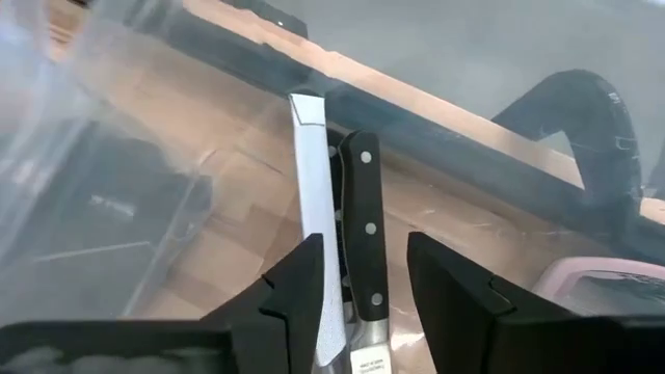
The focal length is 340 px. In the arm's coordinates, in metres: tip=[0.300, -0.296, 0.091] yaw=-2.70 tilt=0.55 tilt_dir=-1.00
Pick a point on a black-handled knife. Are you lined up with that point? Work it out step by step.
Black-handled knife: at (363, 224)
Going straight down, the gripper lands at: (368, 246)
Gap right in the image ≈ -0.002 m
Gap up in the image ≈ 0.011 m
Image right, in the arm's axes = (cos(yaw), sin(yaw)) = (cos(-2.70), sin(-2.70)) = (-0.904, -0.427)
Image up, in the arm's axes = (-sin(yaw), cos(yaw)) = (0.427, -0.904)
Move = gap right · image right + gap up · image up = -0.002 · (-0.904, -0.427) + 0.011 · (0.427, -0.904) = (0.007, -0.009) m
New position = tip + move = (0.300, -0.296) + (0.007, -0.009) = (0.307, -0.305) m
Distance to move = √(0.007² + (-0.009)²) = 0.011 m
Lined up (within 0.02 m)? 0.011 < 0.02, so yes
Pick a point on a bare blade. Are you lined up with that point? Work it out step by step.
Bare blade: at (310, 197)
Going straight down, the gripper lands at: (368, 246)
Gap right in the image ≈ -0.026 m
Gap up in the image ≈ 0.021 m
Image right, in the arm's axes = (cos(yaw), sin(yaw)) = (cos(-2.70), sin(-2.70)) = (-0.904, -0.427)
Image up, in the arm's axes = (-sin(yaw), cos(yaw)) = (0.427, -0.904)
Move = gap right · image right + gap up · image up = -0.026 · (-0.904, -0.427) + 0.021 · (0.427, -0.904) = (0.032, -0.008) m
New position = tip + move = (0.300, -0.296) + (0.032, -0.008) = (0.332, -0.304) m
Distance to move = √(0.032² + (-0.008)²) = 0.033 m
Lined up (within 0.02 m)? 0.033 ≥ 0.02, so no
